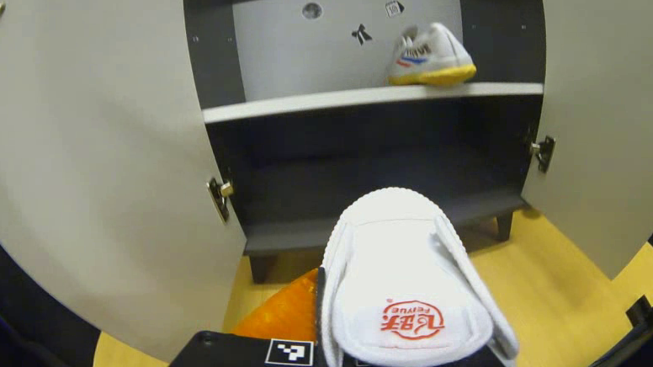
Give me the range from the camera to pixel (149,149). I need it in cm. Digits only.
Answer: 17.0
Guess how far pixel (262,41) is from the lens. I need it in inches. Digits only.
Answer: 16.2
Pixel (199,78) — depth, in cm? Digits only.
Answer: 25.0
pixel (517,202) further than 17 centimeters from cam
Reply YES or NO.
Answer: YES.
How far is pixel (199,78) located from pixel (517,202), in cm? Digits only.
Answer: 49.4
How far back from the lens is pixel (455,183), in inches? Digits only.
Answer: 16.7
